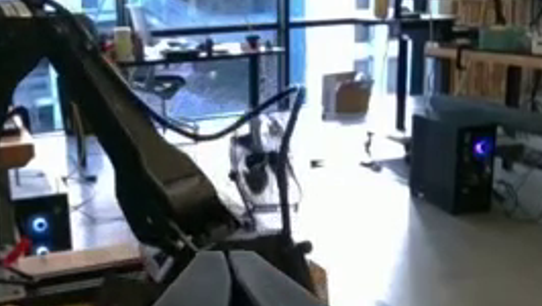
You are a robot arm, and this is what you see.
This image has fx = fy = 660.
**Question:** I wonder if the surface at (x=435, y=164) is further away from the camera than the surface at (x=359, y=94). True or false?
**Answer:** false

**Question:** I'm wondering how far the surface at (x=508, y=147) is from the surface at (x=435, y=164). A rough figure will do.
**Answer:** 0.4 m

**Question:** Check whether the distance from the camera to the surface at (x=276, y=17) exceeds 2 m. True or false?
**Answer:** true

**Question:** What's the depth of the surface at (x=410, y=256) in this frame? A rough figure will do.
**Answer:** 3.1 m

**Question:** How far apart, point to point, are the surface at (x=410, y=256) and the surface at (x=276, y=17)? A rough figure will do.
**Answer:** 2.1 m

